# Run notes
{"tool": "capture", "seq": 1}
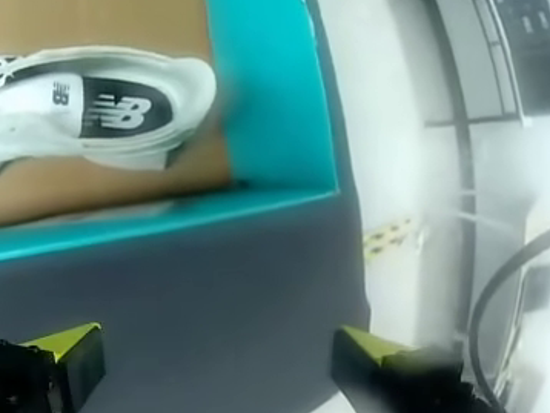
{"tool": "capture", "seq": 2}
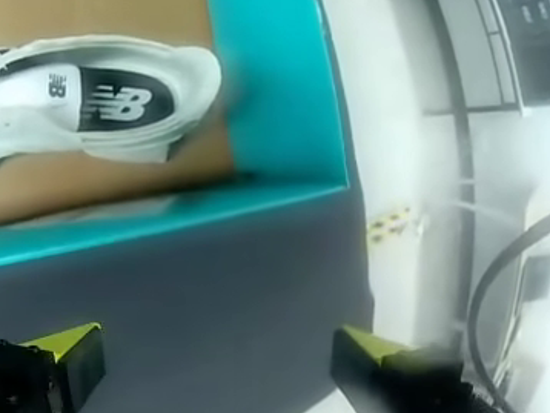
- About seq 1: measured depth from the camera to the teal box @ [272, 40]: 10in
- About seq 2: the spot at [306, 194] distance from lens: 8in
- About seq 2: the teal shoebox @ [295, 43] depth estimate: 9in
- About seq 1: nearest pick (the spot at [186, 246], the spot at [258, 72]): the spot at [258, 72]
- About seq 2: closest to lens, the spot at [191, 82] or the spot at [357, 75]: the spot at [191, 82]
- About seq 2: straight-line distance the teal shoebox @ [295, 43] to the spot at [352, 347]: 8in
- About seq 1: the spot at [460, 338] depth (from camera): 100in
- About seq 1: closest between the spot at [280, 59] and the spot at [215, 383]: the spot at [280, 59]
